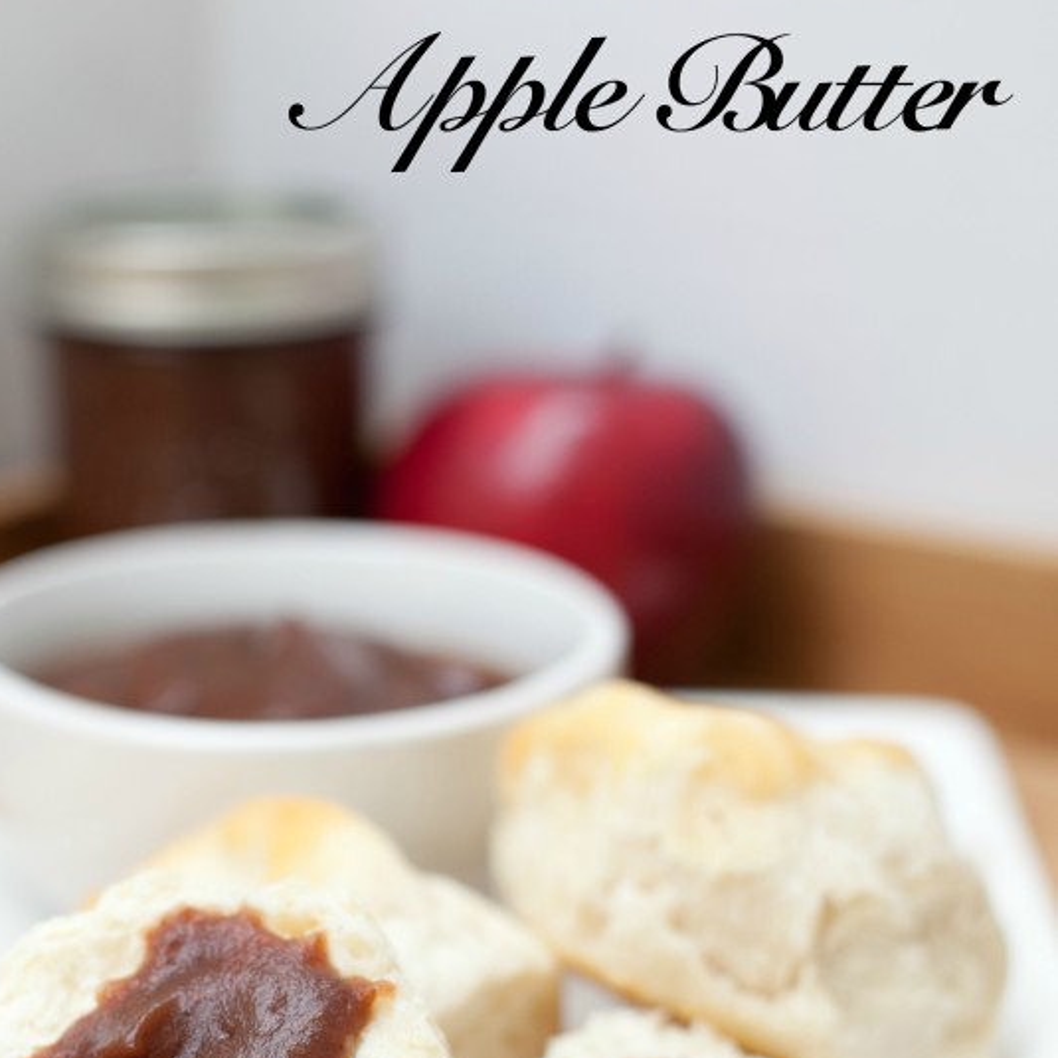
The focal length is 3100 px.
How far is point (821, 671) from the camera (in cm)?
62.7
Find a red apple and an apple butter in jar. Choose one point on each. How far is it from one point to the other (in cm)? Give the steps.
Red apple: pixel (596, 493), depth ≈ 59.0 cm
Apple butter in jar: pixel (206, 358), depth ≈ 58.1 cm
Offset in the image plane ≈ 7.7 cm
Depth offset = 59.0 - 58.1 = 0.9 cm
Straight-line distance = sqrt(offset in the image plane^2 + depth offset^2) = sqrt(7.7^2 + 0.9^2) = 7.8 cm
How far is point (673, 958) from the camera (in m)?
0.449
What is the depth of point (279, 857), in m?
0.457
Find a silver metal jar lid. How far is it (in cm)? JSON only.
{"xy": [204, 269], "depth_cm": 57.5}
